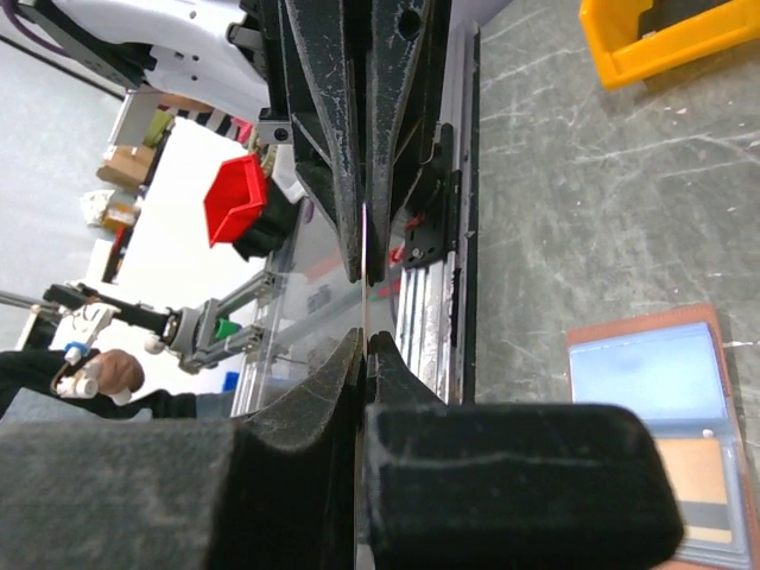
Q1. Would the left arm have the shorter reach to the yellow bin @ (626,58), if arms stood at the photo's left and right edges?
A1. no

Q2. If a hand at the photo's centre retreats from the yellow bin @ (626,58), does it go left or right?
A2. left

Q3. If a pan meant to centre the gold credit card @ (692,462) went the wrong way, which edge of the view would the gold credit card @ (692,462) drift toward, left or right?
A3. right

